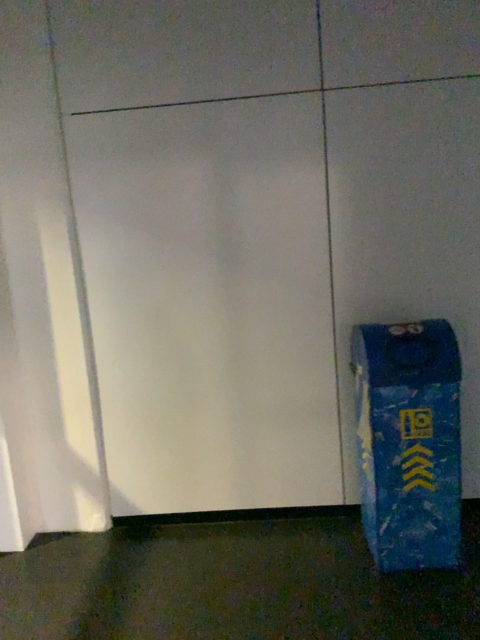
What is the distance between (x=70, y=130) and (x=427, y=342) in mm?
1918

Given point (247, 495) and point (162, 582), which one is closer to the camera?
point (162, 582)

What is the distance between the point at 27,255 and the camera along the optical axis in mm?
2646

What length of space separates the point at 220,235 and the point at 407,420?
1219mm

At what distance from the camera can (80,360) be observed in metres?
2.72

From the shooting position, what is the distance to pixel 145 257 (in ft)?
8.69

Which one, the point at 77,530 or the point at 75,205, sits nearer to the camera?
the point at 75,205

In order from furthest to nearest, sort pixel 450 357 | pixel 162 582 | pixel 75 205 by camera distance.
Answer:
pixel 75 205, pixel 162 582, pixel 450 357

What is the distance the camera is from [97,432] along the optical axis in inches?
110

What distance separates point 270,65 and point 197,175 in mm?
606

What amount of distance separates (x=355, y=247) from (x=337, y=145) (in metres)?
0.49

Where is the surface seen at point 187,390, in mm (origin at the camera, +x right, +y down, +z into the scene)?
(-266, 399, 2746)

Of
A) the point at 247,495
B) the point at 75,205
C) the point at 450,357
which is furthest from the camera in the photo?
the point at 247,495

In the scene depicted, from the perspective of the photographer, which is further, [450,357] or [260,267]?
[260,267]

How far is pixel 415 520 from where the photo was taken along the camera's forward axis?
7.50 ft

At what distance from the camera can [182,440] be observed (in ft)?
9.14

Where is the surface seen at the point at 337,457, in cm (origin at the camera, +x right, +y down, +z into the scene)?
(51, 75, 276)

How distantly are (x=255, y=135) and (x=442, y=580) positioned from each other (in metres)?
2.15

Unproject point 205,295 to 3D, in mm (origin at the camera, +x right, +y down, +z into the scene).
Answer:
(-170, -90, 2668)

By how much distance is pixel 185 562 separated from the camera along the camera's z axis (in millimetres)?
2508

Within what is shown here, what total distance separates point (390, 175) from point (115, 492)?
2149 mm

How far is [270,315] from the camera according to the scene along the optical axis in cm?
267

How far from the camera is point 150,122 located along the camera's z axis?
255 centimetres
